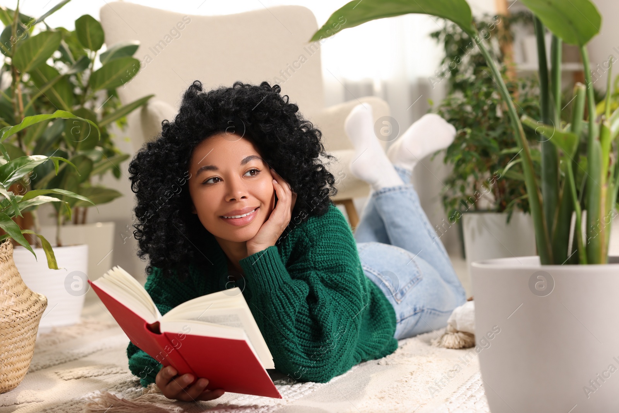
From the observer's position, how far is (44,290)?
130cm

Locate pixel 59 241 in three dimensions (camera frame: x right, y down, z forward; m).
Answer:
(-0.72, 0.10, 1.46)

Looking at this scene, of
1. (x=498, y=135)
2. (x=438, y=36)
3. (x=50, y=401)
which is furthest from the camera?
(x=438, y=36)

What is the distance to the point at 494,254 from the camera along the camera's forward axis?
1517 millimetres

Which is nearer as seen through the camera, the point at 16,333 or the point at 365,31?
the point at 16,333

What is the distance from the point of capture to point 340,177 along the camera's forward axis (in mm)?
1440

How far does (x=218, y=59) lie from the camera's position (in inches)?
69.6

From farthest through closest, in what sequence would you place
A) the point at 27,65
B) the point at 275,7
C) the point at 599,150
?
the point at 275,7 > the point at 27,65 > the point at 599,150

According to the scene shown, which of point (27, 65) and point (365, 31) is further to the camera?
point (365, 31)

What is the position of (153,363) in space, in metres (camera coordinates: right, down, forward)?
(-0.23, 0.23, 0.75)

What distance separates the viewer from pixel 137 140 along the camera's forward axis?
1.49m

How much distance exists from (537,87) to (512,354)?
2.03 metres

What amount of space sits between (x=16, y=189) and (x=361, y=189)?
0.97 metres

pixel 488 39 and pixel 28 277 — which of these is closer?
pixel 28 277

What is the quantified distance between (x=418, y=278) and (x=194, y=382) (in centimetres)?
61

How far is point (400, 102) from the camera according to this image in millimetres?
2764

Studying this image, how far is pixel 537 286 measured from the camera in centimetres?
43

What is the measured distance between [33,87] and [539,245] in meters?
1.74

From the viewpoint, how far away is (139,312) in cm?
58

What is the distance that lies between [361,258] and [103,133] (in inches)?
47.2

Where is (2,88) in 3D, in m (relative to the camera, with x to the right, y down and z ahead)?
(-1.22, -0.47, 2.01)

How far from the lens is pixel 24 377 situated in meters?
0.88

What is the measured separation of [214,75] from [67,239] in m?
0.78
